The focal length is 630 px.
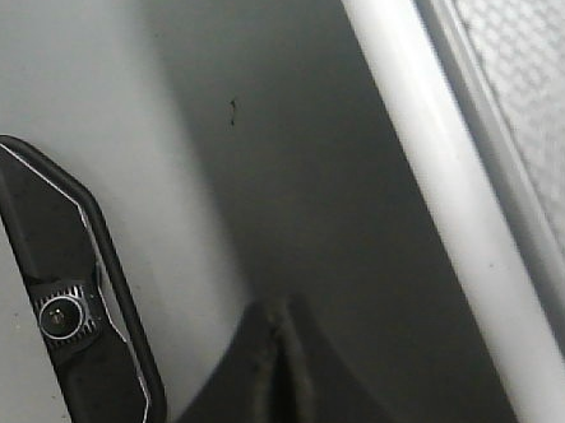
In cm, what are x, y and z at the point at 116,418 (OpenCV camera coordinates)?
(-21.3, 26.5, 82.2)

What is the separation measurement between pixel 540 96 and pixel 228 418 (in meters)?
0.18

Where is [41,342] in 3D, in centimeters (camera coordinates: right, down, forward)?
(-28.1, 15.2, 74.2)

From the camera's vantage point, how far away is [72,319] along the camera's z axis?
0.81 metres

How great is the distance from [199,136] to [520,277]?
2.222ft

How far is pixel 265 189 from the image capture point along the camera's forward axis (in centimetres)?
84.0

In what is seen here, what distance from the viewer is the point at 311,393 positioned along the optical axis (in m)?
0.08

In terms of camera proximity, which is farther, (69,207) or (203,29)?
(69,207)

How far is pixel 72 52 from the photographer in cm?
89.5

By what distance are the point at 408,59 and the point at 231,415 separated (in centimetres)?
16.1

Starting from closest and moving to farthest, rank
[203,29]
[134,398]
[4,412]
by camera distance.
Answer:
[4,412] < [203,29] < [134,398]

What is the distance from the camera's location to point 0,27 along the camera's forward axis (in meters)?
0.92

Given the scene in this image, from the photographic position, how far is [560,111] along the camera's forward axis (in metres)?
0.21

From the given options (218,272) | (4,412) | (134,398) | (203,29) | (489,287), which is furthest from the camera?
(218,272)

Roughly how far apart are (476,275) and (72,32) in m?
0.82

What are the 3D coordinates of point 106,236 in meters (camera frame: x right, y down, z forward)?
(-0.259, 0.036, 0.925)

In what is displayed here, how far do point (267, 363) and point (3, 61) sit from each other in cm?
96.4

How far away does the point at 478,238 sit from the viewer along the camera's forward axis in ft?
0.68

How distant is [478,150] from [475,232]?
2.8 centimetres

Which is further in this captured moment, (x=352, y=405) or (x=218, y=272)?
(x=218, y=272)

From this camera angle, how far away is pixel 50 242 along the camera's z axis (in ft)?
2.75

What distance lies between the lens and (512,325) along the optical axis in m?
0.20

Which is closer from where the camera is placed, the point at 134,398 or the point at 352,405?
the point at 352,405
